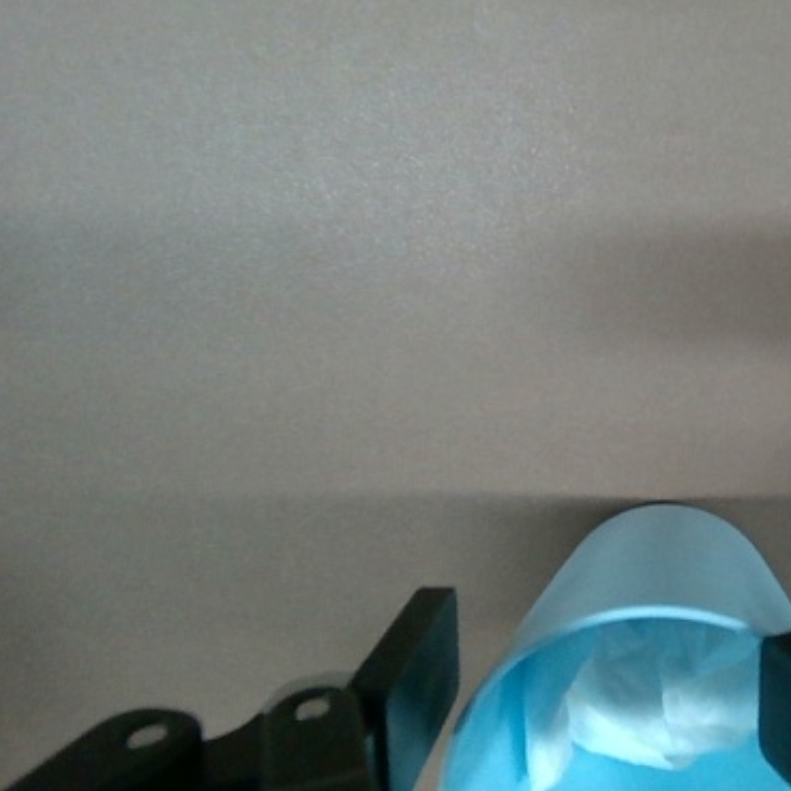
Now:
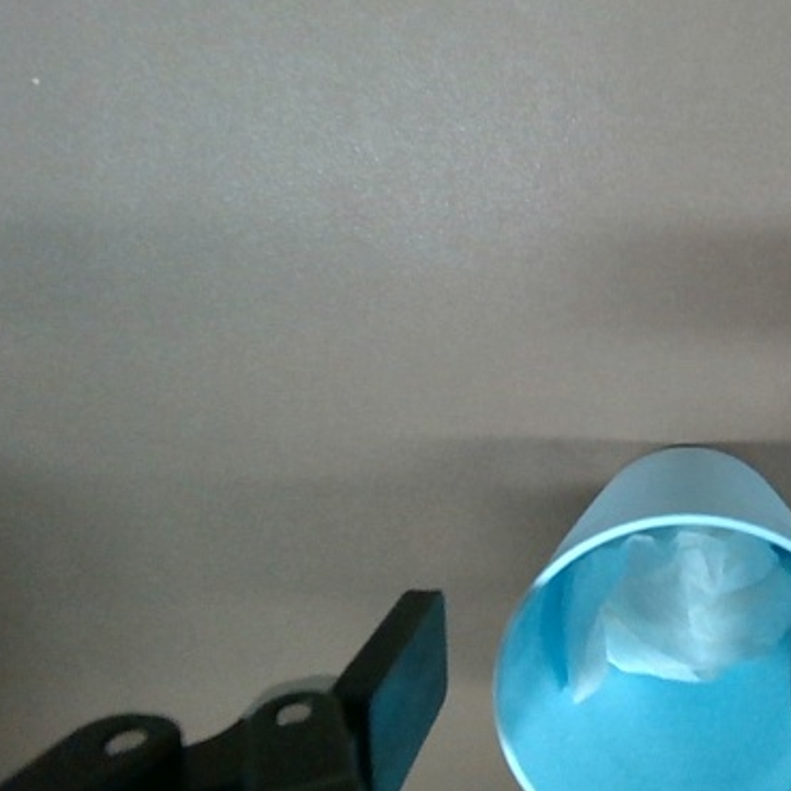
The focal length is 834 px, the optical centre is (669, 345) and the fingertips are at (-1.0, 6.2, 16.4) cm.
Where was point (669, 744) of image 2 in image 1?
out of view
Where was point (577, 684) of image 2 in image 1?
[537, 776]
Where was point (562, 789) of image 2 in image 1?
out of view
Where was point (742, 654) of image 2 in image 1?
[721, 740]
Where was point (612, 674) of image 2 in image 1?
[577, 757]
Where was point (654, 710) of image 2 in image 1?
out of view
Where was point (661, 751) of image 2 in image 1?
out of view
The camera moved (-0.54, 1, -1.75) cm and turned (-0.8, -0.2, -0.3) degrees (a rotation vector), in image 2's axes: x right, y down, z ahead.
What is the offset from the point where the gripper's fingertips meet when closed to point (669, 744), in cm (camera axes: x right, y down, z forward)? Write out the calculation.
In image 1: out of view, so can't triangulate
Estimated depth ≈ 19.0 cm
Right of the camera = (x - centre x) * depth / focal length = (669 - 669) * 19.0 / 834 = 0.0 cm
Down from the camera = (y - centre y) * depth / focal length = (744 - 345) * 19.0 / 834 = 9.1 cm
Offset = (right, down, depth) - fingertips = (0.0, 9.1, 19.0) - (-1.0, 6.2, 16.4) = (1.0, 2.9, 2.6) cm
Is that point where the fingertips would close? no
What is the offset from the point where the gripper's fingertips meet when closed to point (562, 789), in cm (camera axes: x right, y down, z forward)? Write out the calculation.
In image 1: out of view, so can't triangulate
Estimated depth ≈ 16.2 cm
Right of the camera = (x - centre x) * depth / focal length = (562 - 669) * 16.2 / 834 = -2.1 cm
Down from the camera = (y - centre y) * depth / focal length = (789 - 345) * 16.2 / 834 = 8.6 cm
Offset = (right, down, depth) - fingertips = (-2.1, 8.6, 16.2) - (-1.0, 6.2, 16.4) = (-1.1, 2.4, -0.2) cm
Is that point where the fingertips would close? no
